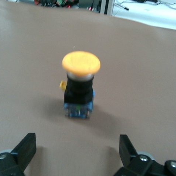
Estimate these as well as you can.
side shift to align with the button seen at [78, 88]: right: 0.2 cm
